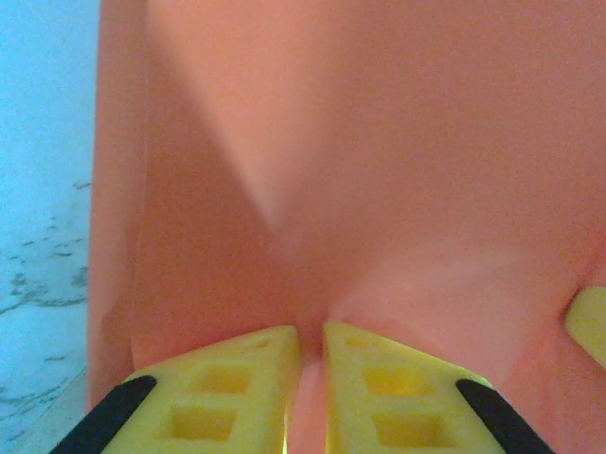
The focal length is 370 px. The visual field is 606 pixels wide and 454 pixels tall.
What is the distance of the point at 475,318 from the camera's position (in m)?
0.101

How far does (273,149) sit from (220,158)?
0.034 ft

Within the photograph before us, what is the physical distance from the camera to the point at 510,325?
105 millimetres

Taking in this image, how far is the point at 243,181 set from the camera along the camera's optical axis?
0.241 feet

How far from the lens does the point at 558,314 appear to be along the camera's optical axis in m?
0.111

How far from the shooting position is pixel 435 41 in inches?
2.93

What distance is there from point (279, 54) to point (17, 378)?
3.12 inches

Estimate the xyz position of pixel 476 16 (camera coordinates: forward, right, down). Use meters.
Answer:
(0.074, 0.035, -0.042)

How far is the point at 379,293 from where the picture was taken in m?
0.090

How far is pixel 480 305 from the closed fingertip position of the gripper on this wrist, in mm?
49

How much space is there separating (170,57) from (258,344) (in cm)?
5.7

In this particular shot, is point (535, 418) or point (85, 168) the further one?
point (535, 418)

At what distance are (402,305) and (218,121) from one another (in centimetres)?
6.2

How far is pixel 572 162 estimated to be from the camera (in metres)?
0.089

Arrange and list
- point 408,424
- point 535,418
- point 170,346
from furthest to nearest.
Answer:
point 535,418, point 170,346, point 408,424

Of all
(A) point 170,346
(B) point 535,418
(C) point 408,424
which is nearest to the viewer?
(C) point 408,424

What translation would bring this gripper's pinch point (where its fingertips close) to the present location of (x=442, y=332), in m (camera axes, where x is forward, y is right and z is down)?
(0.005, 0.037, -0.001)

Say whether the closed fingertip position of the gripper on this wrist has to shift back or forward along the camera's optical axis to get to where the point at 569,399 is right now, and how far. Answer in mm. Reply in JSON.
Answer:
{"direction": "forward", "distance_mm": 21}

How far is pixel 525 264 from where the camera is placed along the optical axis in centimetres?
9.9

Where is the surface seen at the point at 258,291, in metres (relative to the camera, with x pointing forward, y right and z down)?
(0.082, -0.010, 0.015)

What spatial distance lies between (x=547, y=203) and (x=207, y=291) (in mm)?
86

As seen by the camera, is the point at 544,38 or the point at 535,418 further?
the point at 535,418

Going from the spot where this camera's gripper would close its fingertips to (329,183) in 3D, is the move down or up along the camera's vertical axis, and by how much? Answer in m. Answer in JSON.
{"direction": "up", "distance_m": 0.039}

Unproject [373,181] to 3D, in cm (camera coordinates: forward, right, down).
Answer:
(8.1, 1.6, -1.0)

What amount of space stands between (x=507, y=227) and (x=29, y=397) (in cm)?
11.3

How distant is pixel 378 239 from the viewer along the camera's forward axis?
0.085m

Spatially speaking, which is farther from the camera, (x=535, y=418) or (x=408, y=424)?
(x=535, y=418)
